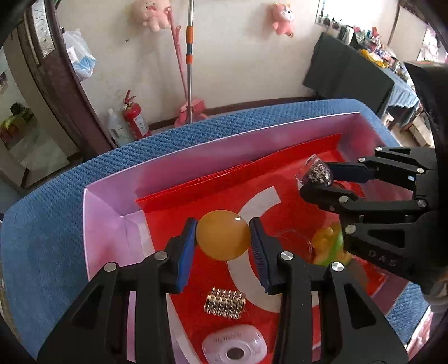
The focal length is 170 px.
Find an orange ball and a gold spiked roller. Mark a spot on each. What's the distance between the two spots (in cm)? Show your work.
Orange ball: at (222, 235), depth: about 10.8 cm
Gold spiked roller: at (225, 302), depth: about 10.7 cm
Difference across the image: about 5.7 cm
Depth difference = 10.8 - 10.7 = 0.1 cm
Straight-line distance = sqrt(difference across the image^2 + depth difference^2) = sqrt(5.7^2 + 0.1^2) = 5.7 cm
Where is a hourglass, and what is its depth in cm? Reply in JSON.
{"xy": [316, 174], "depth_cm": 12.9}
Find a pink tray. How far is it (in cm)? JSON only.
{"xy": [111, 212], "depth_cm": 13.6}
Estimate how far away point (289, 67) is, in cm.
104.1
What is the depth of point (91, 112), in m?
0.33
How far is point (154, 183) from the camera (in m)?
0.13
